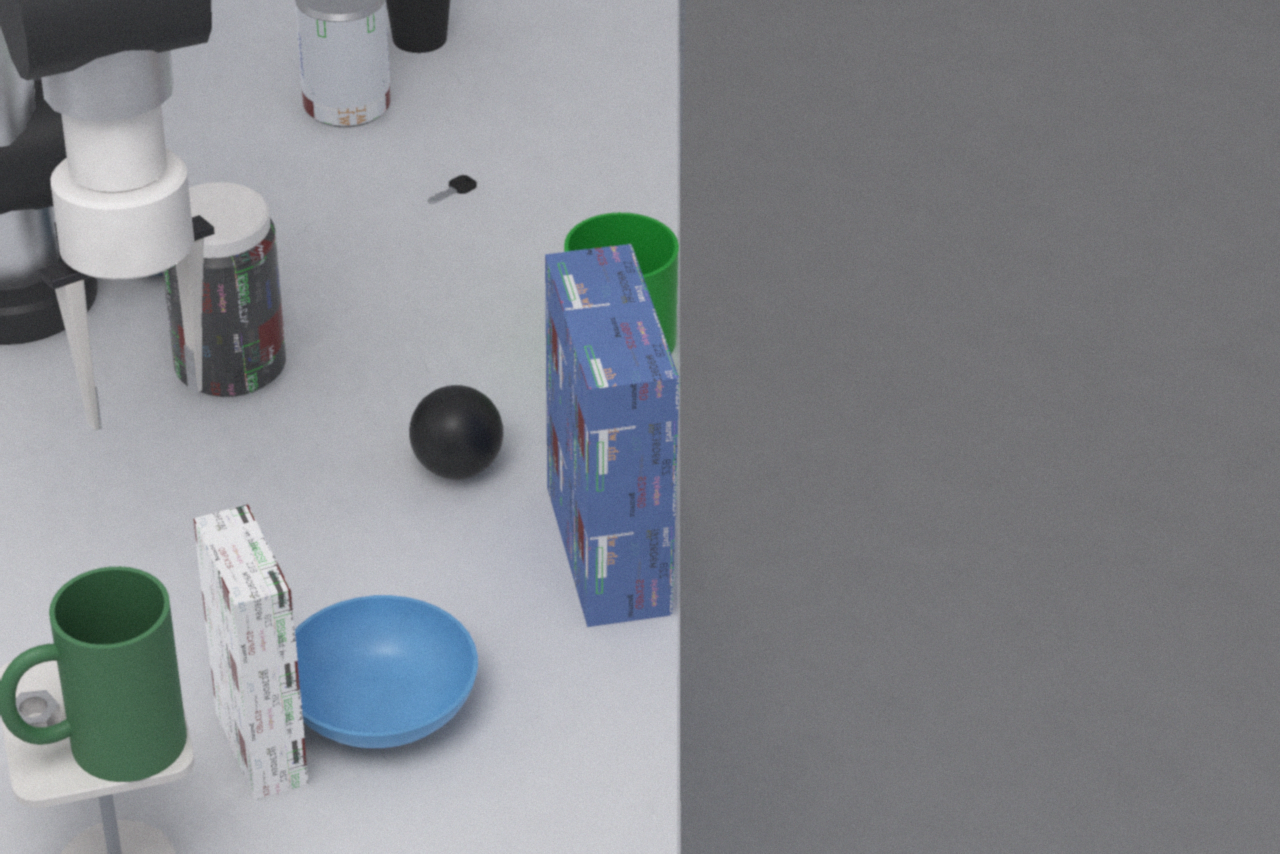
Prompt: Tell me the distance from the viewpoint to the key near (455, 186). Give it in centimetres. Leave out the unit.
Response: 227

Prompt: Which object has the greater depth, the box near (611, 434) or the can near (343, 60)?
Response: can

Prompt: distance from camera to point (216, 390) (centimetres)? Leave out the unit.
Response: 205

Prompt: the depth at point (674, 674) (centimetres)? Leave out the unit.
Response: 185

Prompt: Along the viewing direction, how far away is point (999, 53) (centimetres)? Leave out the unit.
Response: 392

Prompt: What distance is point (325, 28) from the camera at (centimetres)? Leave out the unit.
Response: 228

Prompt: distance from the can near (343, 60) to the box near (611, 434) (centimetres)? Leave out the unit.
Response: 64

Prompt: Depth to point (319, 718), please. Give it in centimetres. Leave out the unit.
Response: 180

